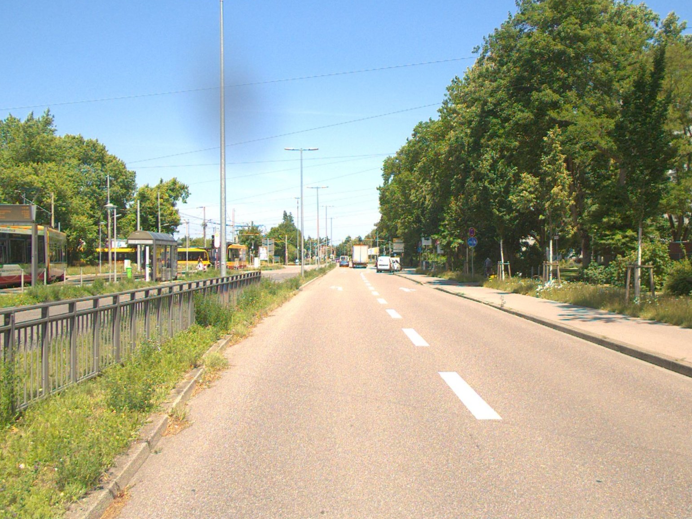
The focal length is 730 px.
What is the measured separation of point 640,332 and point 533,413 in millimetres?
7819

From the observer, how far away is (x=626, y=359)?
448 inches

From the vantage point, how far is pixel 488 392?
8402 millimetres

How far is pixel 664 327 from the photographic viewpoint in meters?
14.7

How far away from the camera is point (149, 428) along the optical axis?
6.08 m

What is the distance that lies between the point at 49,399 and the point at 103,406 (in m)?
0.52

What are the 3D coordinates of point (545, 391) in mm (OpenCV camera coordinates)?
(2347, 1477, 8493)

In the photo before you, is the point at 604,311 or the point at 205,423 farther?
the point at 604,311

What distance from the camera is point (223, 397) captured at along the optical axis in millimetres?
8020

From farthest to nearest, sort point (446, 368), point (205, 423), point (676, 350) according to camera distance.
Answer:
point (676, 350), point (446, 368), point (205, 423)

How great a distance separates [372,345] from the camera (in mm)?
12788

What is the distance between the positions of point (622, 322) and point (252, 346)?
28.7ft

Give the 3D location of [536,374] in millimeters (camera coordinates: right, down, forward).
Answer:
(2563, 1473, 9722)

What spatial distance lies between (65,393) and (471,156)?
47484mm

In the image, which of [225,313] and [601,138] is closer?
[225,313]

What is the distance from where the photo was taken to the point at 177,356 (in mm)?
9746

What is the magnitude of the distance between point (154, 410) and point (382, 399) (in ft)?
8.07

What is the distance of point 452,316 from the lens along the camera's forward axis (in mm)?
19115

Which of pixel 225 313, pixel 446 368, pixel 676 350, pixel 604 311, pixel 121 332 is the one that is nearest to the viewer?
pixel 121 332

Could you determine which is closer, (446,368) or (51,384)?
(51,384)

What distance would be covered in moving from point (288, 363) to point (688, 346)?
667 cm

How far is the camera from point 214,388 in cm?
846

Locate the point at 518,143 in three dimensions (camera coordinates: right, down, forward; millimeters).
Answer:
(9002, -5771, 37655)
